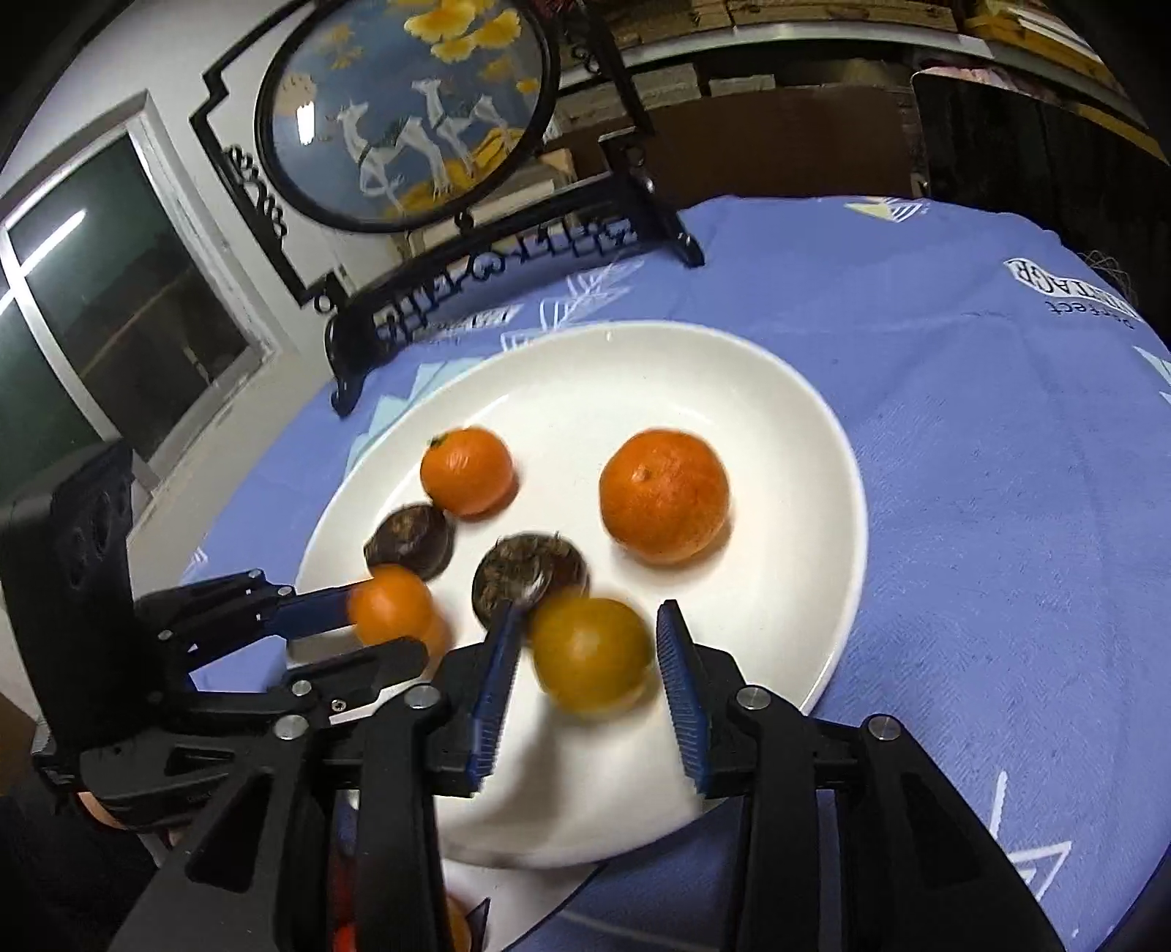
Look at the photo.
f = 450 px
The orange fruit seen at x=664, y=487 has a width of 1.7 inches.
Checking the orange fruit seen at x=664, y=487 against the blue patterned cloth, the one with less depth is the orange fruit.
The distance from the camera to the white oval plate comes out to 4.7 inches.
